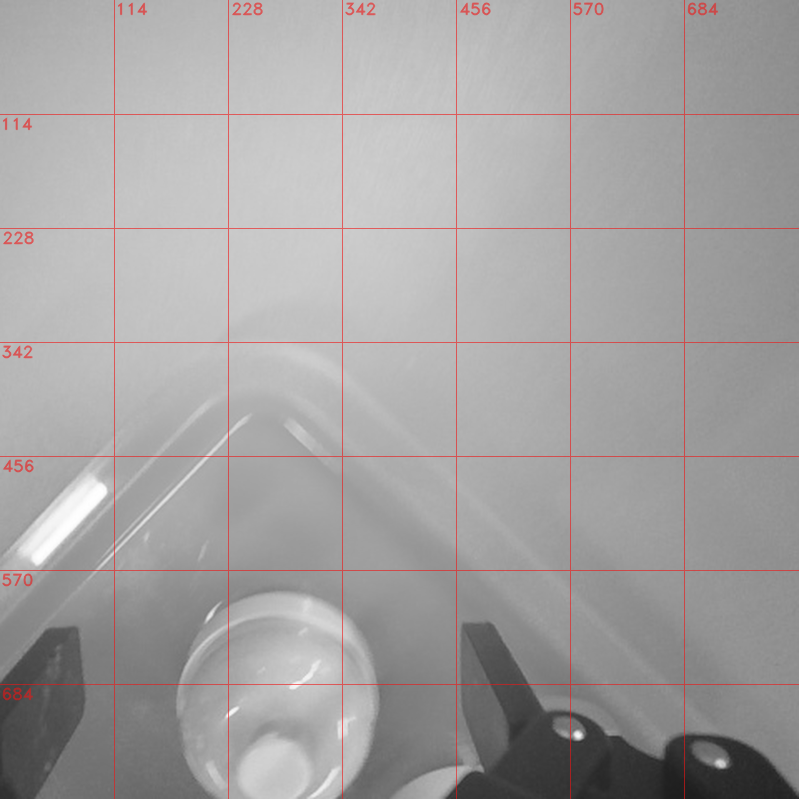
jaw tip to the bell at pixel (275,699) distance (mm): 29
